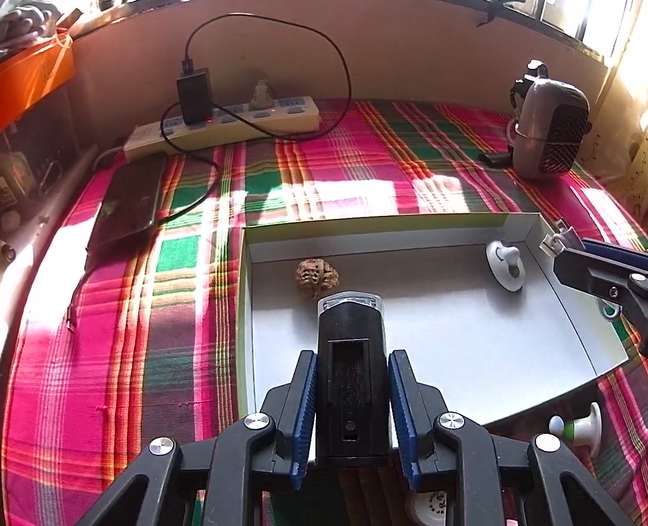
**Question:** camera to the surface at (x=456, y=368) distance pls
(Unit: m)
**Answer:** 0.176

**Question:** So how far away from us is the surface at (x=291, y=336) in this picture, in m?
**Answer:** 0.192

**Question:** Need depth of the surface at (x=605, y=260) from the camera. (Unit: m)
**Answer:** 0.102

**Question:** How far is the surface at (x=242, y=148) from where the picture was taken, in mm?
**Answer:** 357

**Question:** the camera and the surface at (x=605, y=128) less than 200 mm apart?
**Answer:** No

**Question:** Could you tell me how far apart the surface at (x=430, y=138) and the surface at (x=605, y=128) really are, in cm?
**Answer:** 55.4

